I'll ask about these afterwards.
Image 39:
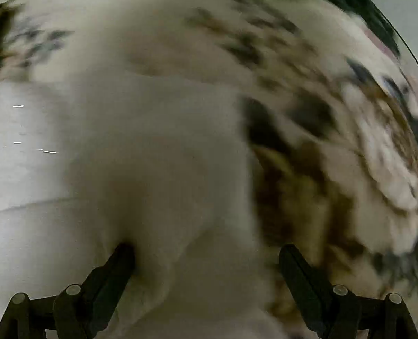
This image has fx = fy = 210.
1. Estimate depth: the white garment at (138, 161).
11.7cm.
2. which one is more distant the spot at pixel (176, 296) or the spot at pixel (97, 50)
The spot at pixel (97, 50).
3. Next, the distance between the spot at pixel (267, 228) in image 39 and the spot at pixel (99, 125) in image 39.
11.9cm.
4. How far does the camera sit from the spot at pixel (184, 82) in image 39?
13.3cm.
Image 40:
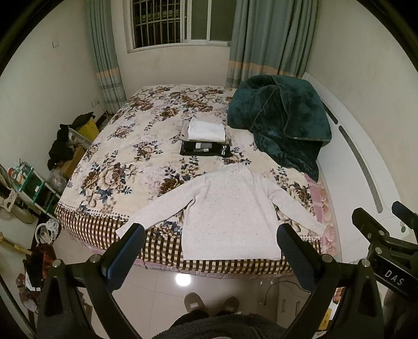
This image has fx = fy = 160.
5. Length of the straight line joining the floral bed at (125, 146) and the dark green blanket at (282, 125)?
118.6cm.
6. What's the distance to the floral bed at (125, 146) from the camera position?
103.2cm.
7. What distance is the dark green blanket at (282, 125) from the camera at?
109.7cm.
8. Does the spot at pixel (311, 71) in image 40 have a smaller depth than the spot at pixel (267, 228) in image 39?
No.
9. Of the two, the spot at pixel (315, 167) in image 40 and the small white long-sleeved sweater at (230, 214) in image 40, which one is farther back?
The spot at pixel (315, 167) in image 40.
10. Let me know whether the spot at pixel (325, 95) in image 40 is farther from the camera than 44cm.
Yes.
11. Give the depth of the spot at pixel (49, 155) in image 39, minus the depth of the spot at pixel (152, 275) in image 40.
-82.7cm.
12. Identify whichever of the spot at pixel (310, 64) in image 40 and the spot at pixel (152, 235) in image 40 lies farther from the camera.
The spot at pixel (310, 64) in image 40.
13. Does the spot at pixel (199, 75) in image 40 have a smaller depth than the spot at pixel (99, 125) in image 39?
No.
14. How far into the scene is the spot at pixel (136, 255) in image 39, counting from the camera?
10.4cm.
